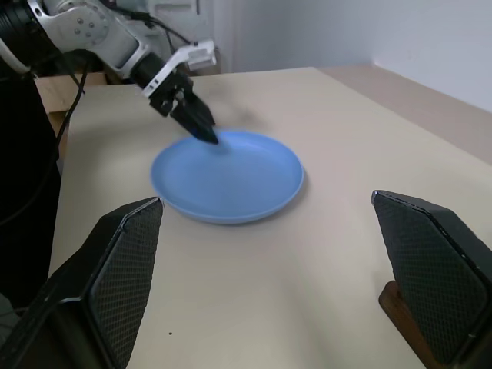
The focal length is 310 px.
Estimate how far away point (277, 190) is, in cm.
35.9
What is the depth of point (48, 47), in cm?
33.5
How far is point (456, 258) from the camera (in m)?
0.06
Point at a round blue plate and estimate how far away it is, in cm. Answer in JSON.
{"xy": [236, 181], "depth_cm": 37.5}
